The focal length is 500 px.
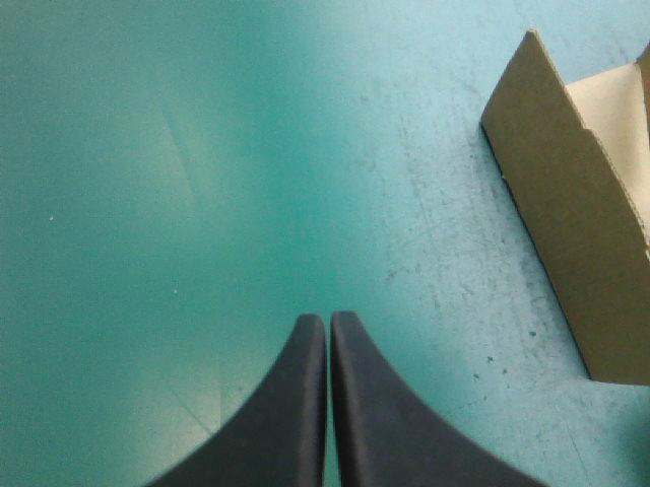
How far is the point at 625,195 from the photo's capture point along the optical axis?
8.52 inches

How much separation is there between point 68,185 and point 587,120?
0.373 metres

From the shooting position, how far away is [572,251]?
27.4 cm

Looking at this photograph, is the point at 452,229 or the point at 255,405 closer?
the point at 255,405

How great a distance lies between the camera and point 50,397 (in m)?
0.345

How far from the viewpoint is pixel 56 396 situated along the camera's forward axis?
13.58 inches

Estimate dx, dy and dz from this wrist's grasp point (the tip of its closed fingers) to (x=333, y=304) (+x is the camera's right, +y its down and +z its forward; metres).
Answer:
(0.007, 0.025, 0.210)

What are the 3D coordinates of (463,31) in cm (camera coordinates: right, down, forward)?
(10.3, -13.5, 36.4)

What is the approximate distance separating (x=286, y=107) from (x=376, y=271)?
0.139 m

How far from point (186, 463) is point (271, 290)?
0.275 meters

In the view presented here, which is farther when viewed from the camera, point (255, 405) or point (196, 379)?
point (196, 379)

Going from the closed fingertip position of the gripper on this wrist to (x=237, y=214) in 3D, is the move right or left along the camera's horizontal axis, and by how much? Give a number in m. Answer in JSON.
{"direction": "left", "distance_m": 0.061}

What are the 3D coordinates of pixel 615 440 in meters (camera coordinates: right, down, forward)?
(0.166, 0.125, 0.285)

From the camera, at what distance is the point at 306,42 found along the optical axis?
38.4cm

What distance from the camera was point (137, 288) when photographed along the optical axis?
355mm

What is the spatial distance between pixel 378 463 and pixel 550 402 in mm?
277

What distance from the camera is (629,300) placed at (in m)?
0.235

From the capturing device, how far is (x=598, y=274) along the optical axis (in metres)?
0.255

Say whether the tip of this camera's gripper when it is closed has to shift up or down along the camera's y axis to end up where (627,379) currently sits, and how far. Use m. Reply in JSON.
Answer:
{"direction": "down", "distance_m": 0.050}

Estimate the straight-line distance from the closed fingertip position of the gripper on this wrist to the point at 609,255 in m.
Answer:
0.181

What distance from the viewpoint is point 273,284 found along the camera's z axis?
33.9 centimetres

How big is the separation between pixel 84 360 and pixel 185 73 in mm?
224

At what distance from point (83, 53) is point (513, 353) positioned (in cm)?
39.8

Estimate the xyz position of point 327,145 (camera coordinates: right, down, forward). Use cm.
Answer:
(0.5, -5.2, 35.9)
